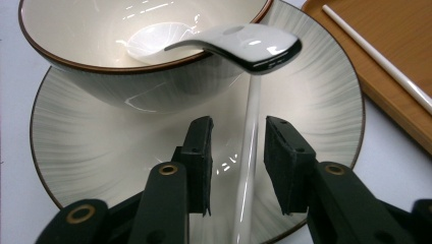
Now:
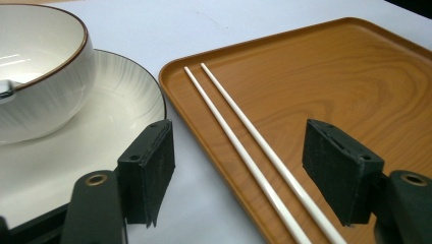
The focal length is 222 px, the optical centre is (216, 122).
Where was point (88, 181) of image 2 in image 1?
on the gripper
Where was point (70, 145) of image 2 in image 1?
[227, 110]
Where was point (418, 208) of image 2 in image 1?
on the gripper
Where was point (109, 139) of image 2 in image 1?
[268, 102]
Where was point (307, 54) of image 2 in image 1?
out of view
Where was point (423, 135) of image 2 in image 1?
out of view
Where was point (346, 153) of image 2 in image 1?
on the gripper
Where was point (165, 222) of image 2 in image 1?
hidden
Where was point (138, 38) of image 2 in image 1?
out of view
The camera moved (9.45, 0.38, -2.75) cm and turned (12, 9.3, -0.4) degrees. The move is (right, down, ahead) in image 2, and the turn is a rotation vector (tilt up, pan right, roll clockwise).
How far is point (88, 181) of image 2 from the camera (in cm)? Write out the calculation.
Same point in image 1: it moves with the camera, so can't triangulate
Depth by eye ≈ 6.5 cm
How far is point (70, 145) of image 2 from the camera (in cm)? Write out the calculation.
Same point in image 1: (227, 110)
Lens distortion: small
Corrected for the turn = (227, 110) rotated by (-12, -9.3, 0.4) degrees = (191, 157)
Shift in x = 191 - 70 = 121 px
Pixels from centre = 191 - 216 = -25 px
Depth = (focal length × move right - pixels from centre × move ahead) / shift = (222 × 9.45 - (-25) × (-2.75)) / 121 = (2097.9 - 68.75) / 121 = 2029.15 / 121 = 16.8 cm
